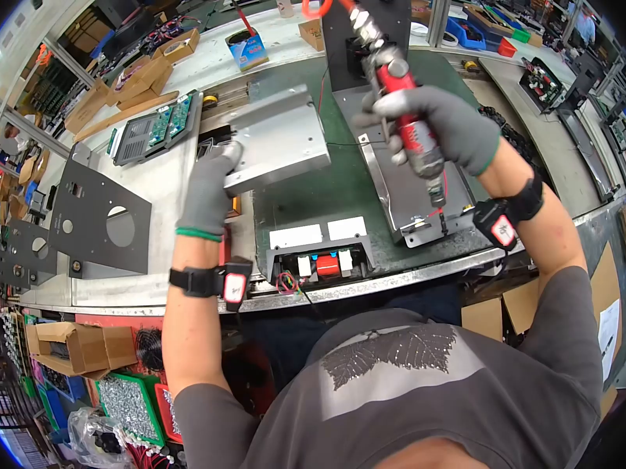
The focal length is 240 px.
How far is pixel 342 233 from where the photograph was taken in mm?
300

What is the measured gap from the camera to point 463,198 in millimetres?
384

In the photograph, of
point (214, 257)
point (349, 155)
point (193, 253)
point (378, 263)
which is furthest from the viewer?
point (349, 155)

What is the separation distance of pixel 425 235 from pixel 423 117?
0.587 feet

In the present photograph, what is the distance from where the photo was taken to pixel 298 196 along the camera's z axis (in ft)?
1.446

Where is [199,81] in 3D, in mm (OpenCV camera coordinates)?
(-366, -500, 601)

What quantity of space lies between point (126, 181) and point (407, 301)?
0.846 metres

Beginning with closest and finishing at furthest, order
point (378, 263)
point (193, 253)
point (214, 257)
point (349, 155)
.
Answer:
point (193, 253) < point (214, 257) < point (378, 263) < point (349, 155)

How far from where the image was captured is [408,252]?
1.286 ft

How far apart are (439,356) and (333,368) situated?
0.123 meters

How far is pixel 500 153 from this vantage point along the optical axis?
0.576ft

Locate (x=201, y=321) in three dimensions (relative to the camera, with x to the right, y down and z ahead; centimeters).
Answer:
(-13.1, 10.4, 24.9)

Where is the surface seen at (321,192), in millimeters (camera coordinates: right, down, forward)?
(16, -78, 440)

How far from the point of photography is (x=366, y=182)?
435 millimetres

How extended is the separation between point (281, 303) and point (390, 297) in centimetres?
27.7

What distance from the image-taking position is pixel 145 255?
0.460 m

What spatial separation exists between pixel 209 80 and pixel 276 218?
0.551 metres

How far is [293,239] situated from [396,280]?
19.9cm

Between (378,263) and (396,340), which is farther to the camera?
(378,263)

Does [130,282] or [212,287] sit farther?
[130,282]

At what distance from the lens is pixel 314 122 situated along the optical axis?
28.9 centimetres

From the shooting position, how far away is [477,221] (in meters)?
0.215
